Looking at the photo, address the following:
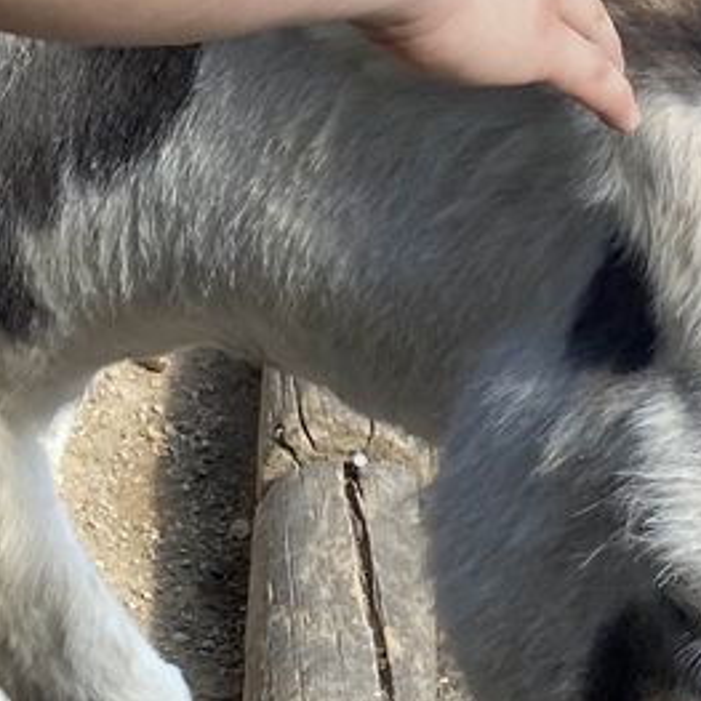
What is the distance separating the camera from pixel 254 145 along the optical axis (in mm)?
1830

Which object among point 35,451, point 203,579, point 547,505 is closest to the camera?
point 547,505

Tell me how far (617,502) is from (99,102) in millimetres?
665

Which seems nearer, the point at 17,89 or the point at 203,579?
the point at 17,89

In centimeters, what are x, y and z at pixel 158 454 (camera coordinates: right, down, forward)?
(-35, 19, 360)

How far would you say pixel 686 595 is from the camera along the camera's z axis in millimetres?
1500

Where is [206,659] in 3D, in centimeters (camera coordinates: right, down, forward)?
(-23, 50, 322)

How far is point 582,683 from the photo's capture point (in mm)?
1626

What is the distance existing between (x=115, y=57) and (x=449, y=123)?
347 mm

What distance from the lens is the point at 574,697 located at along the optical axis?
164 cm

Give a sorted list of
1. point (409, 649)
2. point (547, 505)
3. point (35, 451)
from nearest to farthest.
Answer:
point (547, 505), point (35, 451), point (409, 649)

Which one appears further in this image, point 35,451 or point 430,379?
point 35,451

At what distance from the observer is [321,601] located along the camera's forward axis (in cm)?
289

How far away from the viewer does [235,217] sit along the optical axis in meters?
1.86

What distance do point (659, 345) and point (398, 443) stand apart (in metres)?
1.64

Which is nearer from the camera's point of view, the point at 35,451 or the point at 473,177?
the point at 473,177

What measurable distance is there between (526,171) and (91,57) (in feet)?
1.51

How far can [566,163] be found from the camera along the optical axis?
166 cm

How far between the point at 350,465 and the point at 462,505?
1.40 meters

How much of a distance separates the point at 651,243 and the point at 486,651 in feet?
1.30

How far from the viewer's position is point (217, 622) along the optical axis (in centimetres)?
329

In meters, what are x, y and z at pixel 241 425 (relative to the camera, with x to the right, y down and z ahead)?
(-0.20, 0.14, 3.68)

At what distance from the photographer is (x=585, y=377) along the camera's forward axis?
1633 mm
